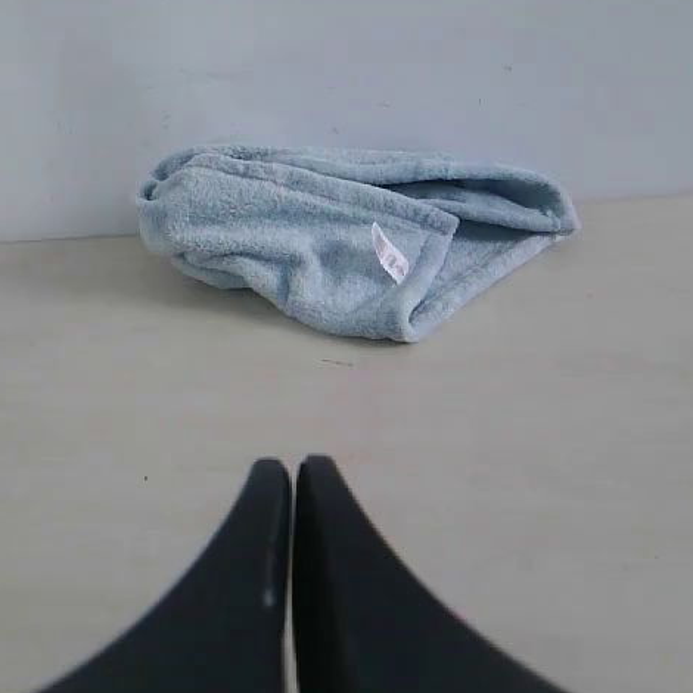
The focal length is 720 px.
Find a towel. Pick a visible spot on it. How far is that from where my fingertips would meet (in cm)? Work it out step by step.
Where the fingertips would meet: at (295, 508), depth ≈ 12.0 cm
Towel: at (370, 244), depth ≈ 56.5 cm
Ahead = object depth - fingertip depth = 56.5 - 12.0 = 44.5 cm
Right of the fingertips ≈ 5.6 cm
Down from the fingertips ≈ -8.8 cm
Distance = sqrt(ahead^2 + right^2 + down^2) = sqrt(44.5^2 + 5.6^2 + (-8.8)^2) = 45.7 cm
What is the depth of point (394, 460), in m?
0.396
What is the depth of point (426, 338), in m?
0.497
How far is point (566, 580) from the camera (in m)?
0.314
